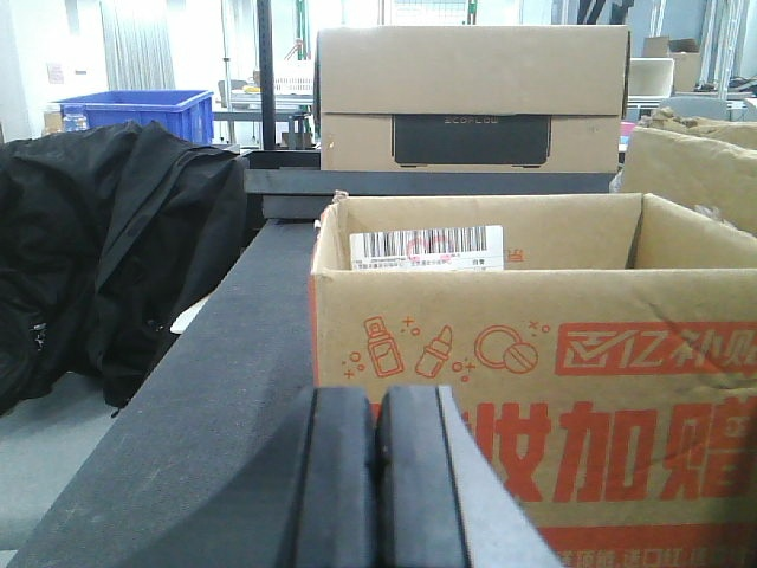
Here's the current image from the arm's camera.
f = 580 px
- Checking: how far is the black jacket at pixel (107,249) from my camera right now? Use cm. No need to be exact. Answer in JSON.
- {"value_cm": 102}
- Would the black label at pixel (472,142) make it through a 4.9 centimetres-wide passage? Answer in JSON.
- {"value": false}
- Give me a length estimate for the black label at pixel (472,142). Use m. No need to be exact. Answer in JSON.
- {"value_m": 0.25}
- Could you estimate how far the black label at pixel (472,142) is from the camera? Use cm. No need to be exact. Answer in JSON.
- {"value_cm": 92}
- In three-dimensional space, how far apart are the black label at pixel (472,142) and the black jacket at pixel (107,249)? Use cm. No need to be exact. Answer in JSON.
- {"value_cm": 65}
